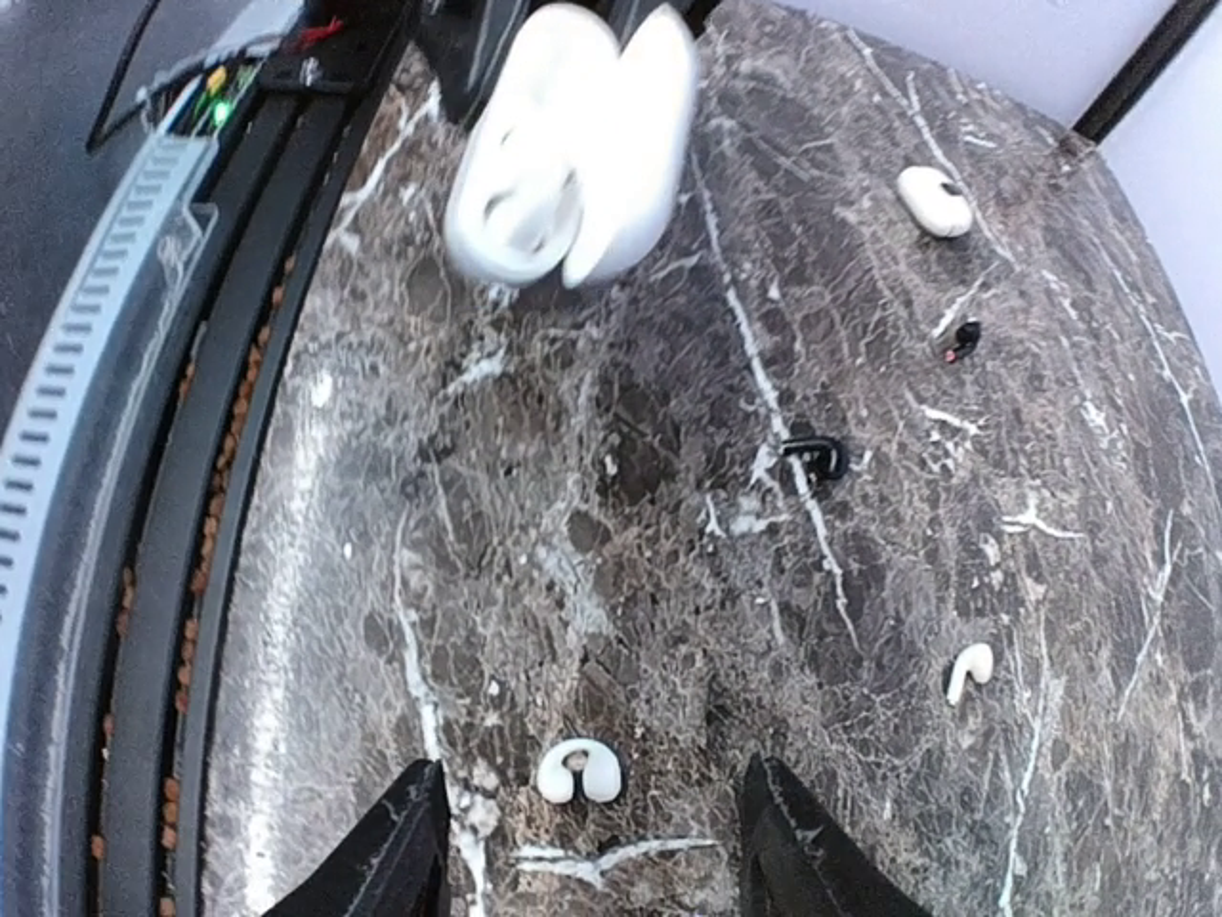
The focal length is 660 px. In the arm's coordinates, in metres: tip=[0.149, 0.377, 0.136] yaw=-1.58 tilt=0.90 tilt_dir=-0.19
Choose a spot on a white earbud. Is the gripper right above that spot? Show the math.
White earbud: pixel (587, 755)
Where the gripper would land: (516, 765)
Error right in the picture ~ 0.024 m
Error up in the picture ~ 0.004 m
Picture right, in the arm's axes = (cos(yaw), sin(yaw)) = (cos(-1.58), sin(-1.58)) = (-0.009, -1.000)
Picture up, in the arm's axes = (-sin(yaw), cos(yaw)) = (1.000, -0.009)
Move = error right * picture right + error up * picture up = 0.024 * (-0.009, -1.000) + 0.004 * (1.000, -0.009) = (0.004, -0.024) m
Goal = tip + move = (0.149, 0.377) + (0.004, -0.024) = (0.153, 0.353) m
Length of the move = sqrt(0.004**2 + (-0.024)**2) = 0.024 m
Lined up (within 0.02 m)? 0.024 >= 0.02, so no
